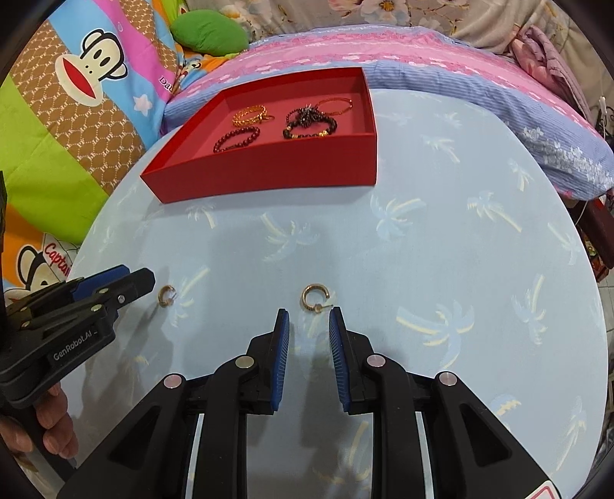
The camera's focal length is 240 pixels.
In this image, the spot at pixel (231,84) is behind the spot at pixel (475,175) by roughly 20cm.
The spot at pixel (211,197) sits deeper in the scene than the spot at pixel (193,322), by 7cm.
Measured in 3D, the distance from the spot at pixel (231,84) to the spot at pixel (312,238) is 43cm.
